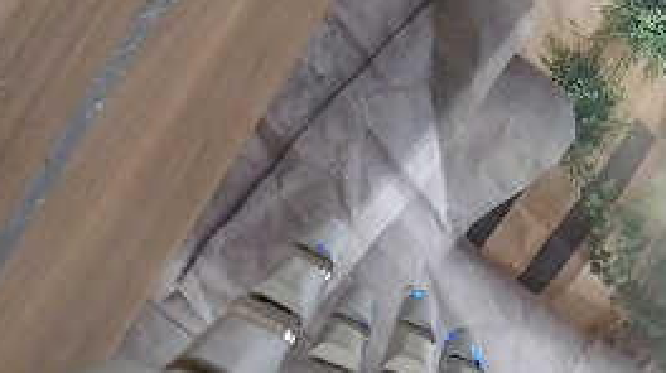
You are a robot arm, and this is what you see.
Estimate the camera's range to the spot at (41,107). 283 millimeters
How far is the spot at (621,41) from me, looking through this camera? 561 millimeters
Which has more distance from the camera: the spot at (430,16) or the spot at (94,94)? the spot at (430,16)
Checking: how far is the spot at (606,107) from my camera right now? 548 millimeters
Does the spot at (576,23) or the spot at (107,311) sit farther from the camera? the spot at (576,23)
